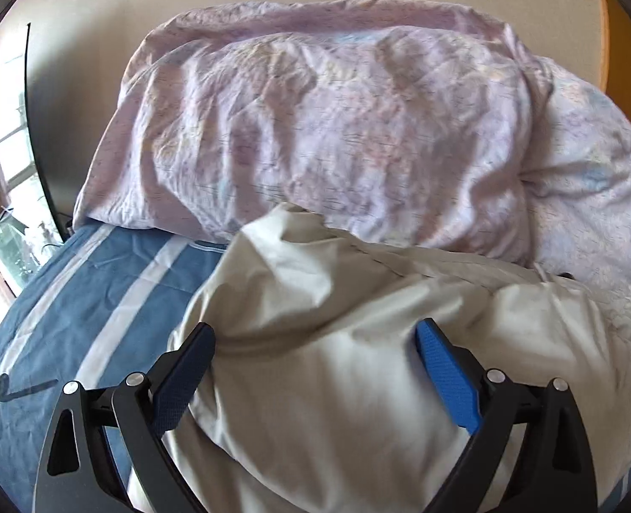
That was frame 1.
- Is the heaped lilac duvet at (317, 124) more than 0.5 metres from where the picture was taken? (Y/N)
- N
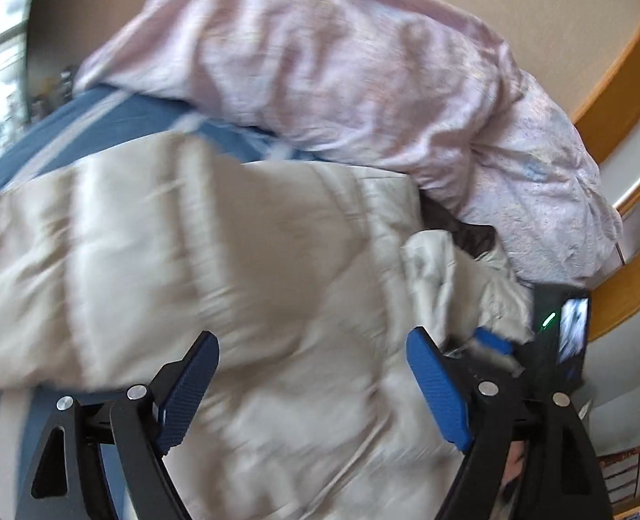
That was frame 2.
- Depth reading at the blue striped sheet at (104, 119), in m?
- approx. 0.256 metres
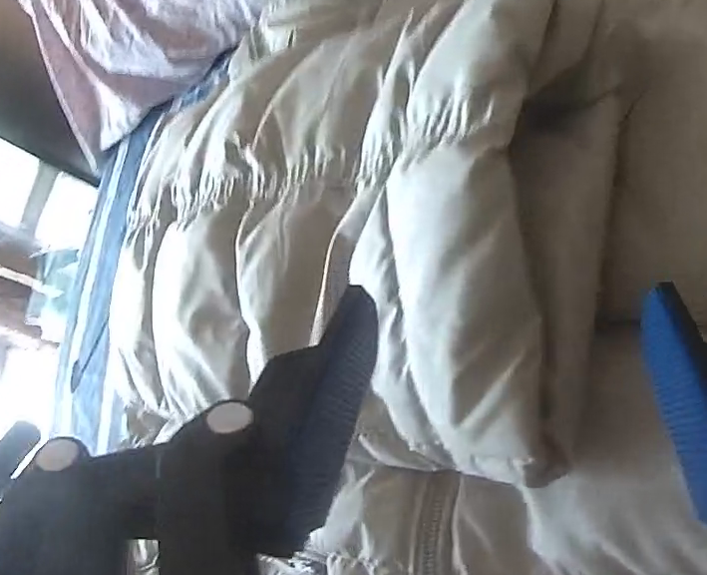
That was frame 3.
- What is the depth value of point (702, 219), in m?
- approx. 0.130 metres
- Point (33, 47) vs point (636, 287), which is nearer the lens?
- point (636, 287)
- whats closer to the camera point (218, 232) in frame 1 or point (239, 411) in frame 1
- point (239, 411) in frame 1
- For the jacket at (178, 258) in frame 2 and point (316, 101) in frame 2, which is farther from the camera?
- point (316, 101) in frame 2
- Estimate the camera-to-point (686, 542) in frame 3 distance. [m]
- approx. 0.116 metres
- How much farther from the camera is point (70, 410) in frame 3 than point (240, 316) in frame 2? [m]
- 0.439 metres
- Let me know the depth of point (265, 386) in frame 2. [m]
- approx. 0.175 metres
